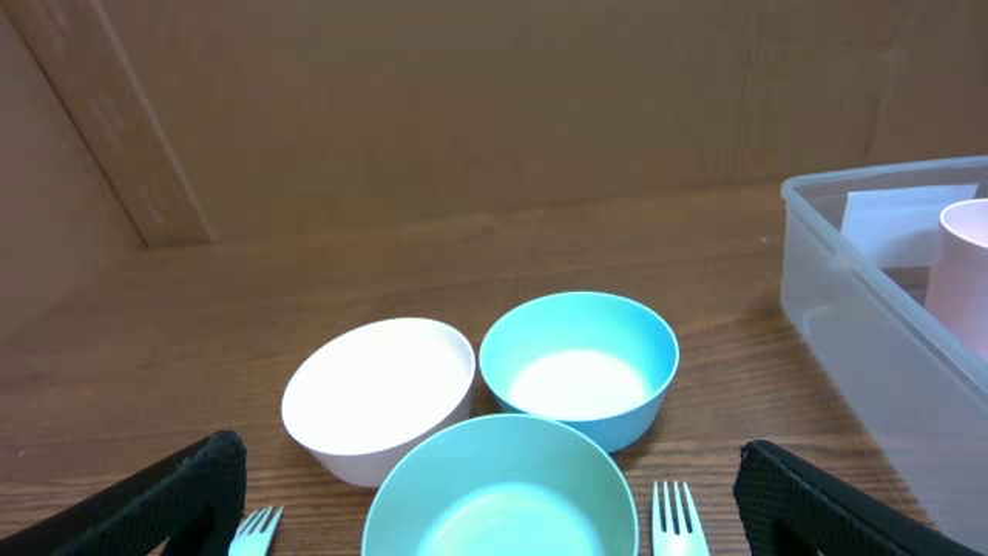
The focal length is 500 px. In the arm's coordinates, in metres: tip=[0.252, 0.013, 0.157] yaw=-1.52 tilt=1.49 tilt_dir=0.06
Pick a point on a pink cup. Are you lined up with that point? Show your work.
Pink cup: pixel (959, 272)
Going straight down, the gripper lands: below the picture
Gap right in the picture ≈ 0.257 m
Gap up in the picture ≈ 0.182 m
Picture right, in the arm's axes = (cos(yaw), sin(yaw)) = (cos(-1.52), sin(-1.52)) = (0.051, -0.999)
Picture up, in the arm's axes = (-sin(yaw), cos(yaw)) = (0.999, 0.051)
Move = gap right × picture right + gap up × picture up = 0.257 × (0.051, -0.999) + 0.182 × (0.999, 0.051) = (0.195, -0.247) m
New position = tip + move = (0.252, 0.013) + (0.195, -0.247) = (0.447, -0.234) m
Length of the move = √(0.195² + (-0.247)²) = 0.315 m
Lined up (within 0.02 m)? 0.315 ≥ 0.02, so no
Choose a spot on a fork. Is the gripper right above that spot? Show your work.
Fork: pixel (255, 532)
Going straight down, the gripper lands: below the picture
Gap right in the picture ≈ -0.151 m
Gap up in the picture ≈ 0.097 m
Picture right, in the arm's axes = (cos(yaw), sin(yaw)) = (cos(-1.52), sin(-1.52)) = (0.051, -0.999)
Picture up, in the arm's axes = (-sin(yaw), cos(yaw)) = (0.999, 0.051)
Move = gap right × picture right + gap up × picture up = -0.151 × (0.051, -0.999) + 0.097 × (0.999, 0.051) = (0.089, 0.156) m
New position = tip + move = (0.252, 0.013) + (0.089, 0.156) = (0.341, 0.169) m
Length of the move = √(0.089² + 0.156²) = 0.180 m
Lined up (within 0.02 m)? 0.180 ≥ 0.02, so no
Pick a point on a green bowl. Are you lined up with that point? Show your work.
Green bowl: pixel (510, 487)
Going straight down, the gripper lands: below the picture
Gap right in the picture ≈ -0.011 m
Gap up in the picture ≈ 0.112 m
Picture right, in the arm's axes = (cos(yaw), sin(yaw)) = (cos(-1.52), sin(-1.52)) = (0.051, -0.999)
Picture up, in the arm's axes = (-sin(yaw), cos(yaw)) = (0.999, 0.051)
Move = gap right × picture right + gap up × picture up = -0.011 × (0.051, -0.999) + 0.112 × (0.999, 0.051) = (0.111, 0.017) m
New position = tip + move = (0.252, 0.013) + (0.111, 0.017) = (0.363, 0.030) m
Length of the move = √(0.111² + 0.017²) = 0.112 m
Lined up (within 0.02 m)? 0.112 ≥ 0.02, so no
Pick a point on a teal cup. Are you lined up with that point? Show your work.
Teal cup: pixel (581, 348)
Going straight down, the gripper lands: below the picture
Gap right in the picture ≈ 0.044 m
Gap up in the picture ≈ 0.228 m
Picture right, in the arm's axes = (cos(yaw), sin(yaw)) = (cos(-1.52), sin(-1.52)) = (0.051, -0.999)
Picture up, in the arm's axes = (-sin(yaw), cos(yaw)) = (0.999, 0.051)
Move = gap right × picture right + gap up × picture up = 0.044 × (0.051, -0.999) + 0.228 × (0.999, 0.051) = (0.230, -0.032) m
New position = tip + move = (0.252, 0.013) + (0.230, -0.032) = (0.482, -0.019) m
Length of the move = √(0.230² + (-0.032)²) = 0.232 m
Lined up (within 0.02 m)? 0.232 ≥ 0.02, so no
